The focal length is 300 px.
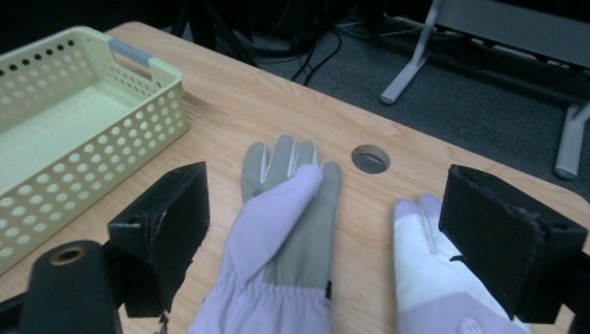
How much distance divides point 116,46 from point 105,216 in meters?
0.224

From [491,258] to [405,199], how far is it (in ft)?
0.855

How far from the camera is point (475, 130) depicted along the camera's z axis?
1310mm

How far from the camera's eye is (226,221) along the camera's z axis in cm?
32.4

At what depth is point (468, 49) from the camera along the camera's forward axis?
1702mm

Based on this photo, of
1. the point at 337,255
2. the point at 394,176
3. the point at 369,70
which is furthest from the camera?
the point at 369,70

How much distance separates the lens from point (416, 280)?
25.7cm

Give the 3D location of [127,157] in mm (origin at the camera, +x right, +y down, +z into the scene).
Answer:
(-187, -10, 338)

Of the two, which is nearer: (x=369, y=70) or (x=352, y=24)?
(x=369, y=70)

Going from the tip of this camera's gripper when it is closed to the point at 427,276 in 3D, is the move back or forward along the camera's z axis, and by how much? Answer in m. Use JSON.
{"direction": "forward", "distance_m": 0.144}

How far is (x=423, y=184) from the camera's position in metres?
0.365

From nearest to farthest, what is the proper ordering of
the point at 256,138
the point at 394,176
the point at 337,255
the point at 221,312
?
the point at 221,312, the point at 337,255, the point at 394,176, the point at 256,138

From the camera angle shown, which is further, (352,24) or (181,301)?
(352,24)

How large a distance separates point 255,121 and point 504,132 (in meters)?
1.315

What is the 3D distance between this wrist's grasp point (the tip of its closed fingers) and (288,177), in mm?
227

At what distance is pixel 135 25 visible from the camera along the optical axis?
57.7 cm

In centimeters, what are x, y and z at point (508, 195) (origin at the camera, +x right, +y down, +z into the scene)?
(5.2, 0.7, 7.2)

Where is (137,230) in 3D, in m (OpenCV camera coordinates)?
(-0.032, 0.013, 0.060)

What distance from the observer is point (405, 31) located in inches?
71.98

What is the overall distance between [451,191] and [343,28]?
194.4cm

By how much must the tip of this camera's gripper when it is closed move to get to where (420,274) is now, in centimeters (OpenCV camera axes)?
(10.0, 8.7, 14.7)

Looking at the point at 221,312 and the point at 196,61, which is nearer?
the point at 221,312

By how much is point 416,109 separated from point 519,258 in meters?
1.440

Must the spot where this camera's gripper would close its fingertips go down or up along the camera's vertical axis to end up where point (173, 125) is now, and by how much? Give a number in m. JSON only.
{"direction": "up", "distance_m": 0.057}

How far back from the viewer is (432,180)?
1.211 feet

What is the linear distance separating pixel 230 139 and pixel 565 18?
145.9 cm

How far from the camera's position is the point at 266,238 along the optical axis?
0.904ft
